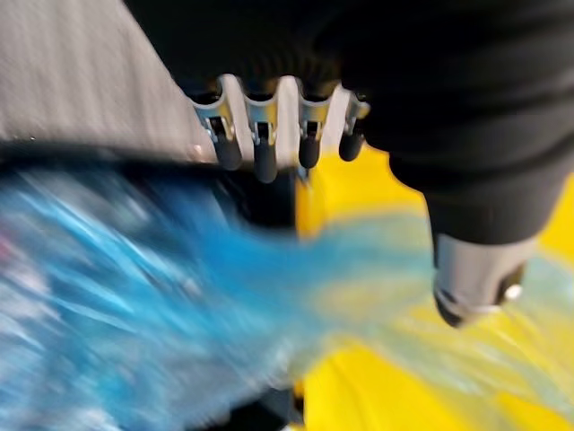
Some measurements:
(1) Which is nearest the camera out of pixel (236, 153) and pixel (427, 147)?
Solution: pixel (427, 147)
(2) Estimate the distance between the camera and pixel (507, 246). Measure in inches. Leave out the unit.
Solution: 2.9
(3) please estimate depth for pixel (219, 113)
Measure in inches. Leave out the unit.
Solution: 5.4
